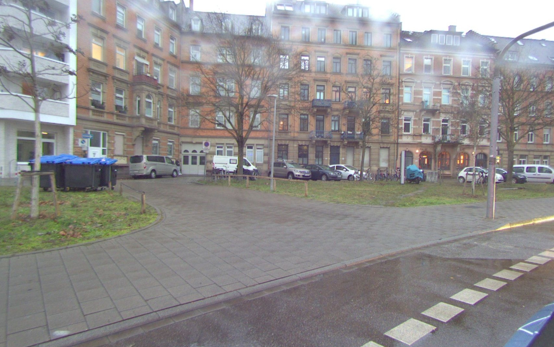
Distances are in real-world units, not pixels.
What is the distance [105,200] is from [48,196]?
2.98m

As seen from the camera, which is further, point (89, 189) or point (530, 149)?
point (530, 149)

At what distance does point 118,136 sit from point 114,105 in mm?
2624

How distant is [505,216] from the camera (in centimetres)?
1014

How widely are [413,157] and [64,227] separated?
40.7 metres

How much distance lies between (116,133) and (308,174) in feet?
57.0

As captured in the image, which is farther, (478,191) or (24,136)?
(24,136)

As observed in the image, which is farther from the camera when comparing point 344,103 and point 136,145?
point 344,103

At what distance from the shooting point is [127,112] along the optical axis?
29.3 meters

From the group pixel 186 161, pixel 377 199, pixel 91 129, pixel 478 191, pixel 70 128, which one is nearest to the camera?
pixel 377 199

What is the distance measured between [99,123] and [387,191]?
909 inches

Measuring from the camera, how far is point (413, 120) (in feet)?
133

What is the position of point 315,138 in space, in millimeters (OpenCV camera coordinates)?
(4539, -3912, 37715)

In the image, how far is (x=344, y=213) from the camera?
9510 mm

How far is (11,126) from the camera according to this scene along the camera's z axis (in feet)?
70.8

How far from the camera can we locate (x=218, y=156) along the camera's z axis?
33.3m

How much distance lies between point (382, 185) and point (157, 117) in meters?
21.9

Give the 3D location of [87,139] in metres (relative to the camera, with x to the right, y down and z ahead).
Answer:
(-13.99, -2.44, 23.47)

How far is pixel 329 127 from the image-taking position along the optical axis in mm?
38869

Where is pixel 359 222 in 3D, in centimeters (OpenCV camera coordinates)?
(212, 120, 831)

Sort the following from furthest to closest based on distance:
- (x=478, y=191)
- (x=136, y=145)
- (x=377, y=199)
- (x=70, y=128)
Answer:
(x=136, y=145) → (x=70, y=128) → (x=478, y=191) → (x=377, y=199)

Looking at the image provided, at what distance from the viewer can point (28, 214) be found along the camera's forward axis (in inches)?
288

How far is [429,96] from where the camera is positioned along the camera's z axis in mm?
40598
